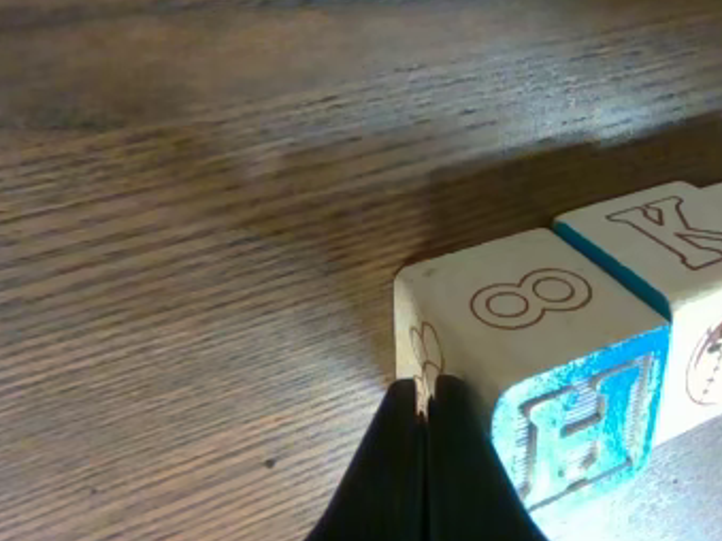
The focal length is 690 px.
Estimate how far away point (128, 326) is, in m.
0.094
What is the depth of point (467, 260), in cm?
11.2
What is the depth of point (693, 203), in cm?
12.5
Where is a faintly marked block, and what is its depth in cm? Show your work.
Position in the image: (518, 320)
Opposite edges: (443, 257), (644, 462)
Size in pixels = √((644 − 443)² + (462 − 257)²) = 287 px
True size ≈ 4.3 cm
Distance = focal length × true size ÷ size in pixels = 690 × 4.3 ÷ 287 = 10.3 cm
